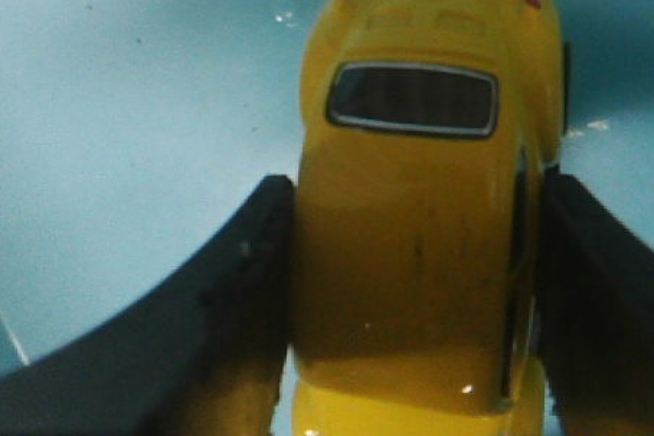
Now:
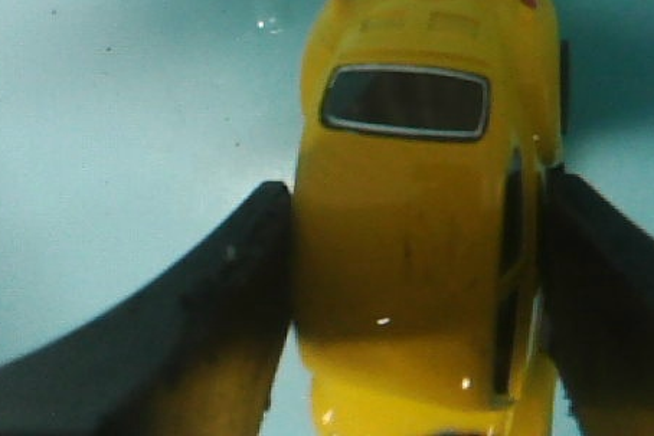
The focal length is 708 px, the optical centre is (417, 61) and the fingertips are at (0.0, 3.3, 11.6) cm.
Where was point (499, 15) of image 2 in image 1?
[504, 15]
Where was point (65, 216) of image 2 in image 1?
[88, 200]
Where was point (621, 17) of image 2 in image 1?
[616, 20]
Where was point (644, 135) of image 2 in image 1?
[637, 135]
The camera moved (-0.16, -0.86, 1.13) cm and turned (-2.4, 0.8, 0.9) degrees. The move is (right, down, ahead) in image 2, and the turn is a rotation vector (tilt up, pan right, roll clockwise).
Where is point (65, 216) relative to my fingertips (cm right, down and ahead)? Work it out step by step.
Match in image 1: (88, 200)
Lens distortion: small
Corrected for the turn = (88, 200) rotated by (2.4, -0.8, -0.9) degrees = (80, 175)
Parallax in y = 175 − 216 = -41 px
Pixels from centre = 175 − 61 = 114 px
Depth = (focal length × move down − pixels from centre × move ahead) ÷ parallax = (708 × (-0.86) − 114 × 1.13) ÷ (-41) = (-608.88 − 128.82) ÷ (-41) = -737.7 ÷ (-41) = 18.0 cm
Right of the camera ≈ -8.8 cm
Down from the camera ≈ 3.9 cm
Offset = (right, down, depth) − fingertips = (-8.8, 3.9, 18.0) − (0.0, 3.3, 11.6) = (-8.8, 0.6, 6.4) cm
Would closing now pinch that exact spot? no
